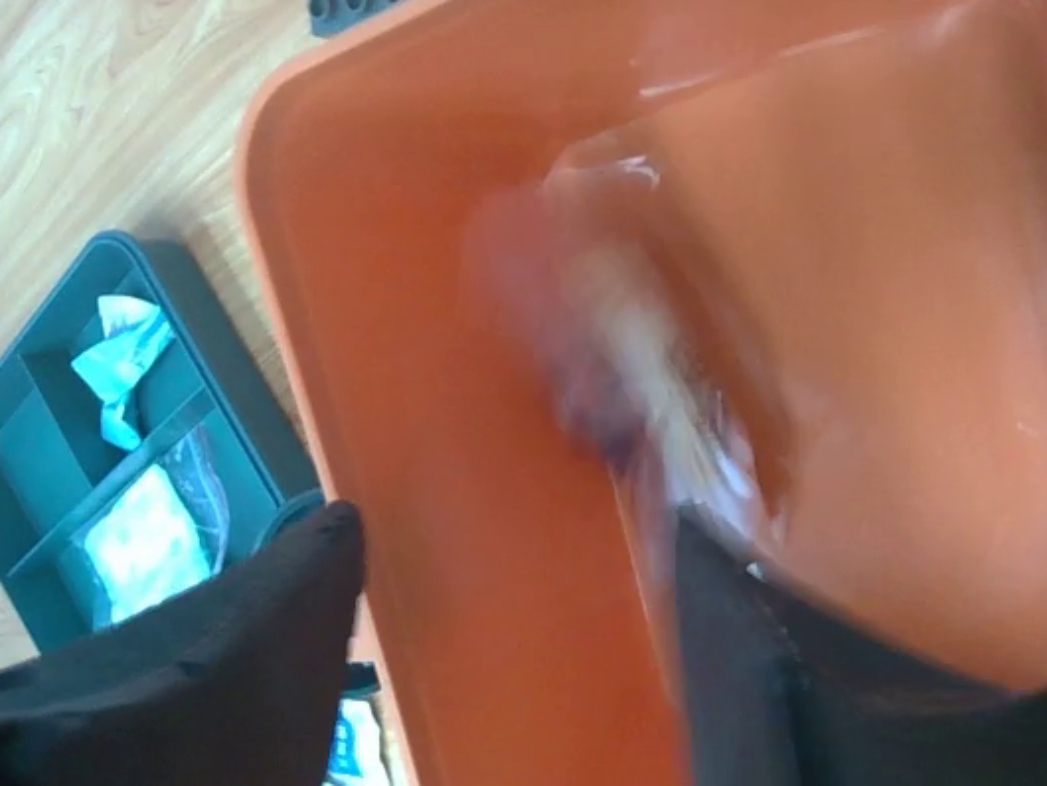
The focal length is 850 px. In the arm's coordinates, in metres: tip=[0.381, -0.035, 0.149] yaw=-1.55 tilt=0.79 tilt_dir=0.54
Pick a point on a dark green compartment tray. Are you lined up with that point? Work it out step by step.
Dark green compartment tray: pixel (34, 471)
Spot straight below the gripper: (709, 404)
Gap right in the picture: about -0.369 m
Gap up in the picture: about -0.066 m
Picture right, in the arm's axes = (cos(yaw), sin(yaw)) = (cos(-1.55), sin(-1.55)) = (0.021, -1.000)
Picture up, in the arm's axes = (-sin(yaw), cos(yaw)) = (1.000, 0.021)
Move = gap right * picture right + gap up * picture up = -0.369 * (0.021, -1.000) + (-0.066) * (1.000, 0.021) = (-0.074, 0.368) m
Target = tip + move = (0.381, -0.035) + (-0.074, 0.368) = (0.307, 0.333) m
Length of the move = sqrt((-0.074)^2 + 0.368^2) = 0.375 m
Lined up (within 0.02 m)? 0.375 >= 0.02, so no
